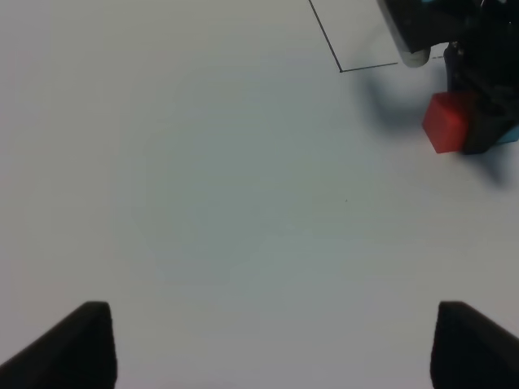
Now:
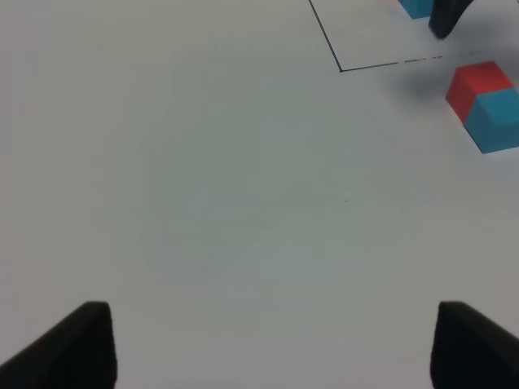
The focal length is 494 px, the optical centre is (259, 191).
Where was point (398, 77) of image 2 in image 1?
[398, 78]
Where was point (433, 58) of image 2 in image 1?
[432, 58]
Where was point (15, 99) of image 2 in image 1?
[14, 99]
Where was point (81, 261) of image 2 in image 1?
[81, 261]
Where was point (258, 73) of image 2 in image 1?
[258, 73]
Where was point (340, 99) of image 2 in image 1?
[340, 99]
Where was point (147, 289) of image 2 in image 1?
[147, 290]
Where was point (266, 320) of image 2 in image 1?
[264, 321]
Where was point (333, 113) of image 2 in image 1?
[333, 114]
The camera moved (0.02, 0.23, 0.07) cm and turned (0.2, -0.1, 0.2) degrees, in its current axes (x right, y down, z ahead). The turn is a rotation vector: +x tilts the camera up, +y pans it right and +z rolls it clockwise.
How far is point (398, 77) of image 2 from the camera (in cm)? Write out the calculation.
In image 1: (398, 78)
Lens distortion: small
Without the rotation = (398, 78) rotated by (-0.2, 0.1, -0.2) degrees = (398, 79)
Parallax in y = 79 - 77 = 2 px, too small to triangulate
Depth by eye ≈ 52.8 cm
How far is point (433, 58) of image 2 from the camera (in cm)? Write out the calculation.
In image 1: (432, 58)
Lens distortion: small
Without the rotation = (432, 58) rotated by (-0.2, 0.1, -0.2) degrees = (432, 59)
Parallax in x = 432 - 433 = -1 px, too small to triangulate
Depth by eye ≈ 54.8 cm
